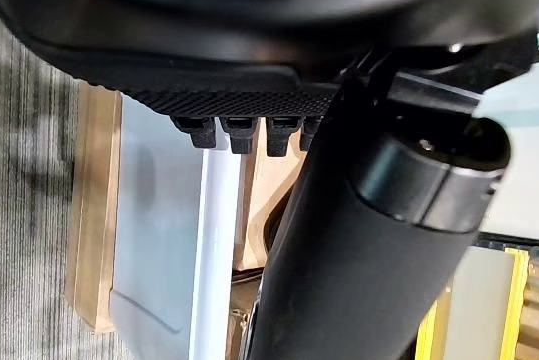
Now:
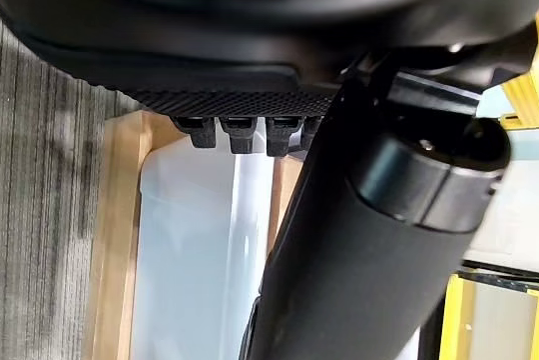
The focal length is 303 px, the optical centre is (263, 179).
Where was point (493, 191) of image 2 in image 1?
on the gripper
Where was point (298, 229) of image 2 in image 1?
on the gripper
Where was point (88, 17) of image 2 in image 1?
on the gripper
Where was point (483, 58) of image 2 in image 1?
on the gripper
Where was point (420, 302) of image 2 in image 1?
on the gripper
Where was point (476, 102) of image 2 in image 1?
on the gripper
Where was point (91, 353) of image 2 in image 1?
[79, 277]
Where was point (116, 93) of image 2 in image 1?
hidden
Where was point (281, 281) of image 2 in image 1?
on the gripper
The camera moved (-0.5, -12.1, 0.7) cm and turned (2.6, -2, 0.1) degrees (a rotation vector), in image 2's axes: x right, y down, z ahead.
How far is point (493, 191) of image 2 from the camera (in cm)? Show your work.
In image 1: it moves with the camera, so can't triangulate
Depth: about 5.7 cm
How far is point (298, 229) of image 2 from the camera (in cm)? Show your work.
In image 1: it moves with the camera, so can't triangulate
Depth: about 7.1 cm
